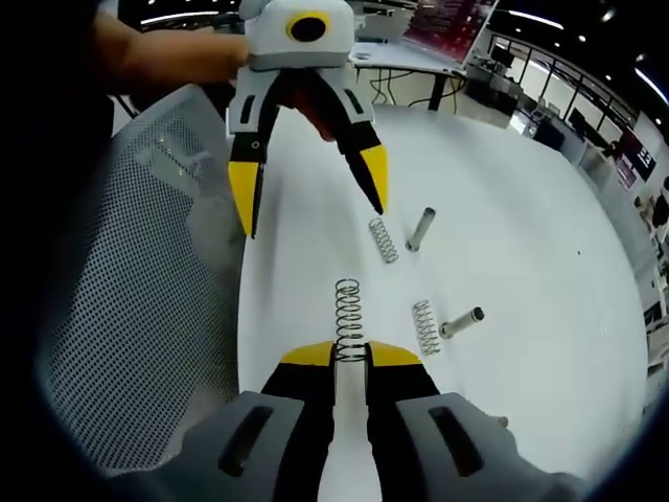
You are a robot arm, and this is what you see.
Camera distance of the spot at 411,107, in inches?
19.2 in
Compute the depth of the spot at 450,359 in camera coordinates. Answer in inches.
6.7 in
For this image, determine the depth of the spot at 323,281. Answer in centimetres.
21.1 cm
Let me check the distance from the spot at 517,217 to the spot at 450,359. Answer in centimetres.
27.1 cm
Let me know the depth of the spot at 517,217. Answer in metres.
0.284 m
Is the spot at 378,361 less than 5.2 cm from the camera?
no
